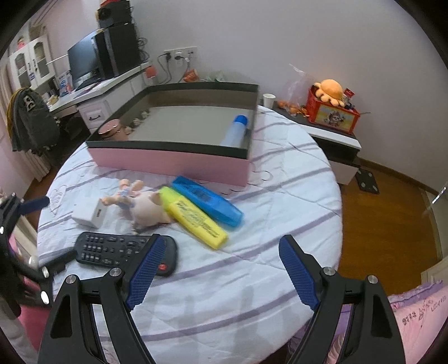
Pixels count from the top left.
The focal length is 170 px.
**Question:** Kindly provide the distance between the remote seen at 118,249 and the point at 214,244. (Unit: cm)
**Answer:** 11 centimeters

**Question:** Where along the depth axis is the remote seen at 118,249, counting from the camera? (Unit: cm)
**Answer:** 16 centimeters

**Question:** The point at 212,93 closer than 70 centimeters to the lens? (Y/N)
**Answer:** Y

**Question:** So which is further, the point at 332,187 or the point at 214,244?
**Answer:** The point at 332,187

